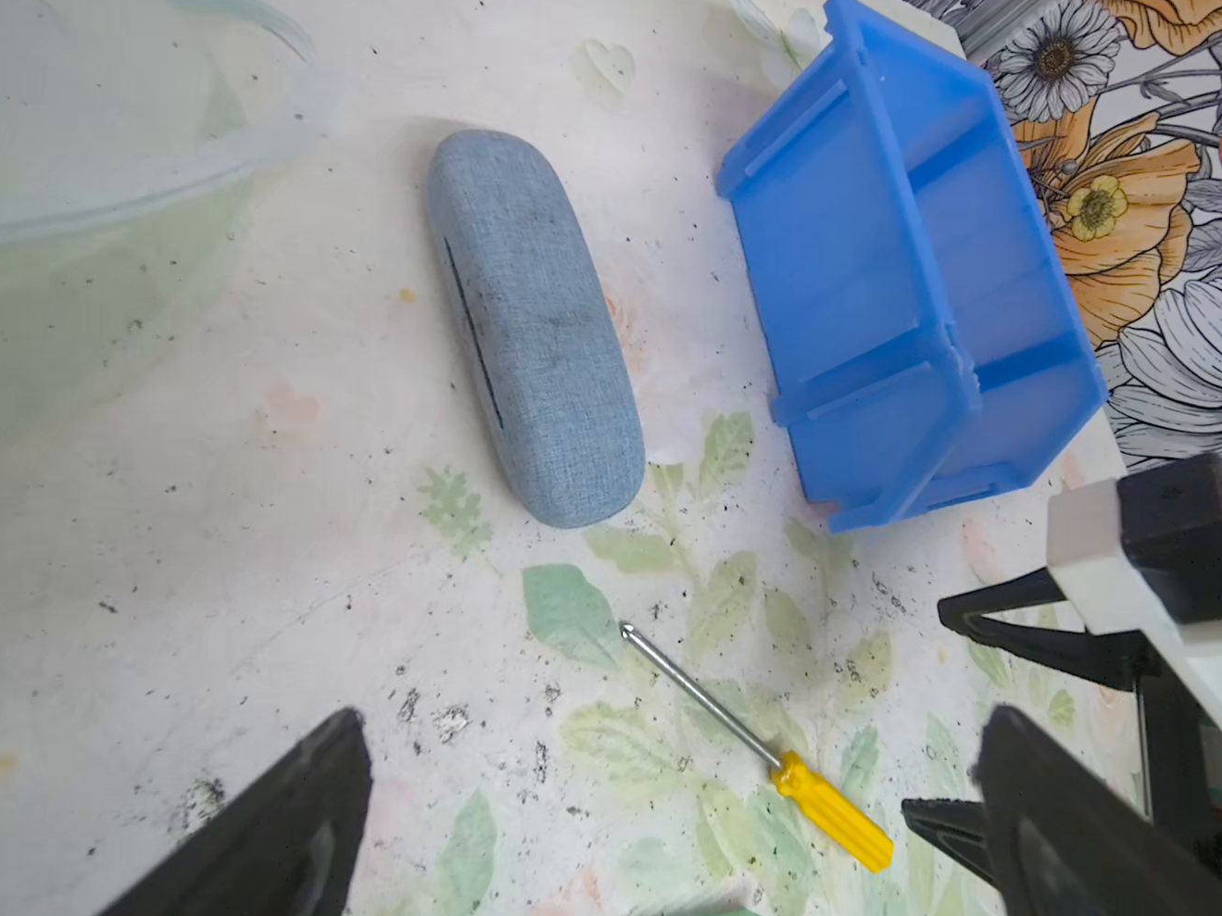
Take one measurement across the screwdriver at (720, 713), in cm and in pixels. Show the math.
Physical size ≈ 16.5 cm
Endpoints: (620, 624), (890, 864)
Size in the image = √((890 - 620)² + (864 - 624)²) = 361 px
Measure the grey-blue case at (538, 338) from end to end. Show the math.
Physical size ≈ 15.5 cm
Endpoints: (475, 130), (595, 522)
Size in the image = √((595 - 475)² + (522 - 130)²) = 410 px
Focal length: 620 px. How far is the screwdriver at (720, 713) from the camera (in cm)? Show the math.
Distance = focal length × physical size / size in the image = 620 × 16.5 / 361 = 28.3 cm
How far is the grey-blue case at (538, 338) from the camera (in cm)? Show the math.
Distance = focal length × physical size / size in the image = 620 × 15.5 / 410 = 23.4 cm
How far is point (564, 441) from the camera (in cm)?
23.2
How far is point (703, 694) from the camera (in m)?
0.272
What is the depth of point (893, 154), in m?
0.287
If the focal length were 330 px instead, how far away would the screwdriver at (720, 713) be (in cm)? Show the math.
Distance = focal length × physical size / size in the image = 330 × 16.5 / 361 = 15.1 cm
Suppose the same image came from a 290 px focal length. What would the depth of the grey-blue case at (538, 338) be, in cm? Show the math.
Distance = focal length × physical size / size in the image = 290 × 15.5 / 410 = 11.0 cm
